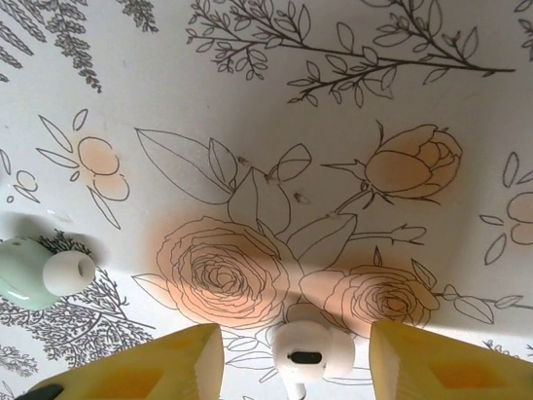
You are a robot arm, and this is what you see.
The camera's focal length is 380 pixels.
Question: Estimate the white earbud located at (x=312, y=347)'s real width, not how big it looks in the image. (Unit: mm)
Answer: roughly 15 mm

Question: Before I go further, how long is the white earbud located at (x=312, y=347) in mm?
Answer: About 22 mm, I think.

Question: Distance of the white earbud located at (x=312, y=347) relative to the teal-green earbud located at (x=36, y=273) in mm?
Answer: They're about 75 mm apart.

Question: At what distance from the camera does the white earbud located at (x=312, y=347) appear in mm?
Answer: About 94 mm.

